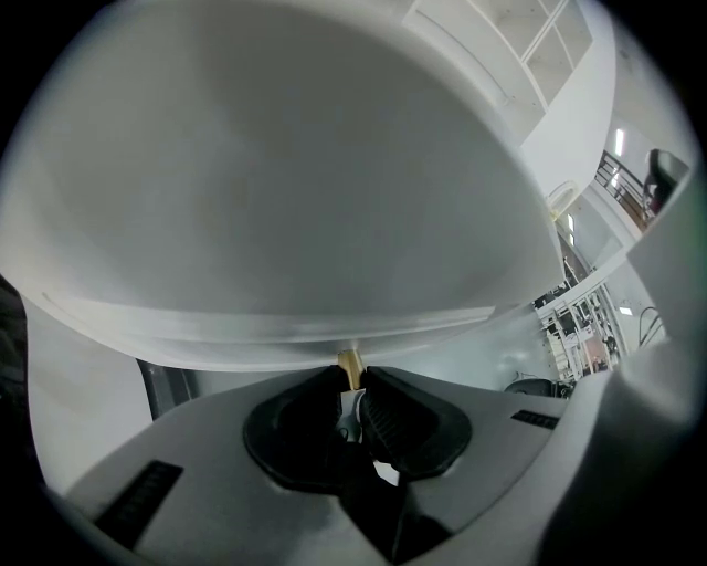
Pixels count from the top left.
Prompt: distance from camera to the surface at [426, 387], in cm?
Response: 6.4

